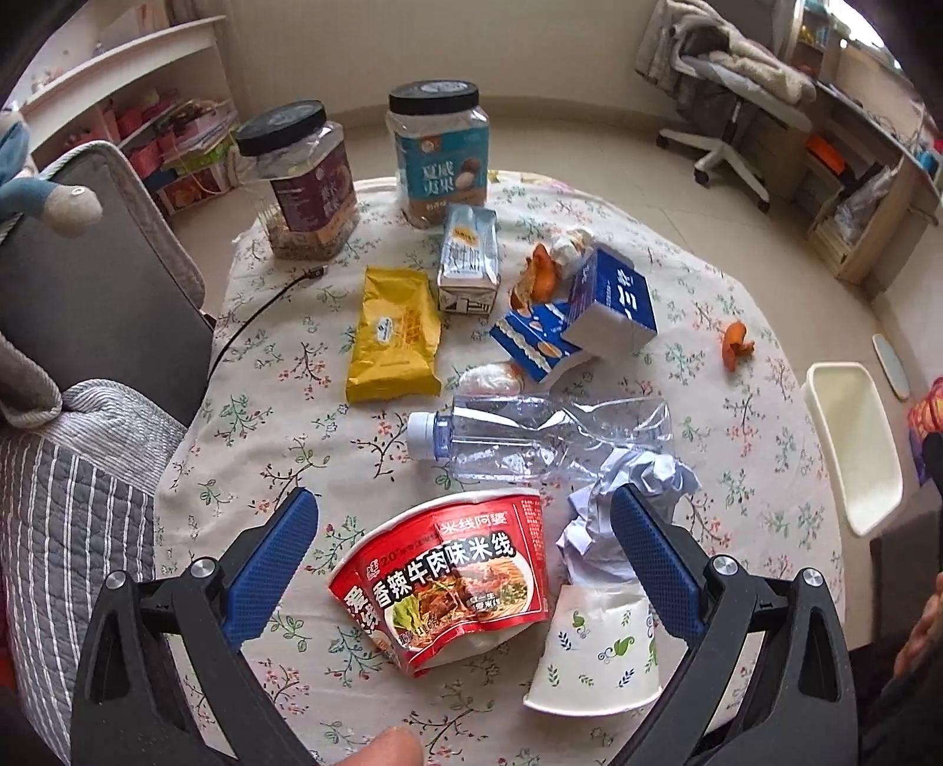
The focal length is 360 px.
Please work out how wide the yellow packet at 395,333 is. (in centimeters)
7.0 centimeters
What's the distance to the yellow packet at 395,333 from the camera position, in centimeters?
29.8 centimeters
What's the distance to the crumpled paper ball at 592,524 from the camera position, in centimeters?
17.6 centimeters
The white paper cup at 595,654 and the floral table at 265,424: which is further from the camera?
the floral table
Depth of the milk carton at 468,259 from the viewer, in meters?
0.316 meters
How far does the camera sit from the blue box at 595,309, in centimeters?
23.7 centimeters
